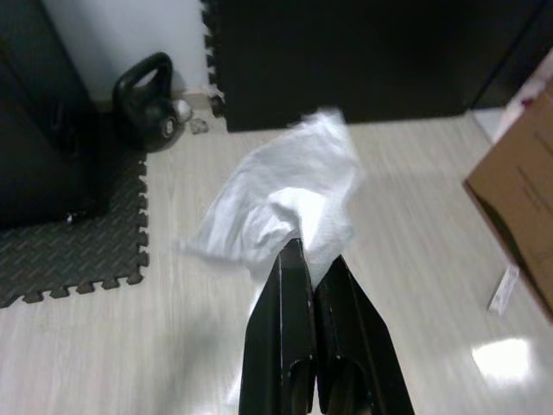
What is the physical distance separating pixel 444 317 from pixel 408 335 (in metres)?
0.098

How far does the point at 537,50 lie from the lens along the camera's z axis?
982 mm

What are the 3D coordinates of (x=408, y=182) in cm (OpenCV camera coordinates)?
(37.0, -5.8, 98.1)

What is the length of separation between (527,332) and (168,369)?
30.68 inches

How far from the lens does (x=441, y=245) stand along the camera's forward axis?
0.880 meters

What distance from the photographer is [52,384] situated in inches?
26.89

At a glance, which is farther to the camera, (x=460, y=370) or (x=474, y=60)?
(x=474, y=60)

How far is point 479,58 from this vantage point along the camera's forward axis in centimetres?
94.4

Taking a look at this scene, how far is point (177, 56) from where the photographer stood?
0.957 metres

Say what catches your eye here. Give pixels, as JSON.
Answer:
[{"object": "crumpled white tissue", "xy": [290, 194]}]

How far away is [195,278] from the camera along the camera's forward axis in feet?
2.651

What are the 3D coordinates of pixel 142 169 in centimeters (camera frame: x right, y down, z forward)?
(-36.8, -9.5, 96.2)

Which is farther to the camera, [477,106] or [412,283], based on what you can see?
[477,106]

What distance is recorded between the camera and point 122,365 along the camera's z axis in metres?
0.705

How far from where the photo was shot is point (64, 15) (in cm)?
83.6

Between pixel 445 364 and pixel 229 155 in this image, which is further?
pixel 229 155

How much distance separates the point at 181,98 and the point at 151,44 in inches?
6.89

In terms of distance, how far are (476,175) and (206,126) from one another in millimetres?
769
